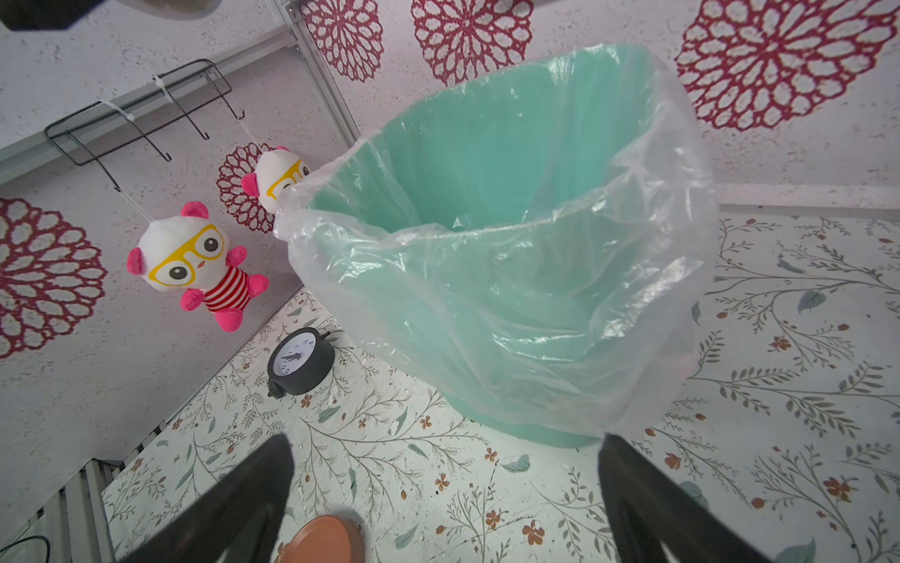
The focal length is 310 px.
How far apart sideways are the gripper tips and the black alarm clock, and in what direction? Measure in inches.
=> left 8.6
In this camera frame, is the brown lid above or below where the gripper is pointing, i.e. should it move up or down?
=> down
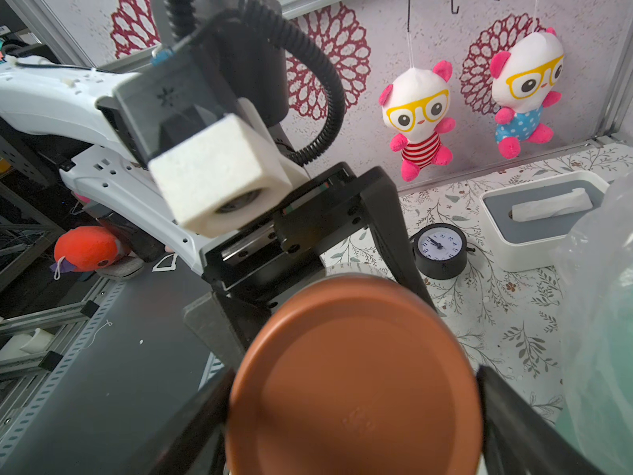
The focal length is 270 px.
How far apart sideways are the gripper tips and the clock, and in what direction? Measure in inches.
=> right 5.5
